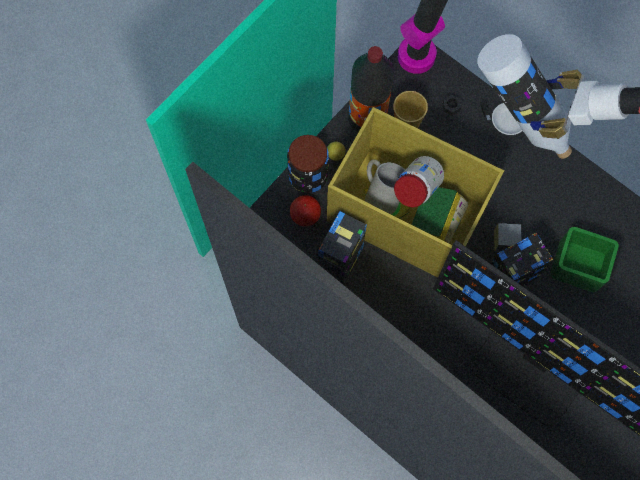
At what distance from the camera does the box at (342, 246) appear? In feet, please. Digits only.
6.5

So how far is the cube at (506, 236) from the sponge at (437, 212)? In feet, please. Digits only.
0.6

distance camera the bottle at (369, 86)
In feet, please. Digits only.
6.6

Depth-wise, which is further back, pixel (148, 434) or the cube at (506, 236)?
pixel (148, 434)

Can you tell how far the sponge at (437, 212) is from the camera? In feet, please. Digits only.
6.8

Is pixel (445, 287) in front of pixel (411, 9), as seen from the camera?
Yep

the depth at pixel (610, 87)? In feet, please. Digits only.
5.7

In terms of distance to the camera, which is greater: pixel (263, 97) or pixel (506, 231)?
pixel (263, 97)

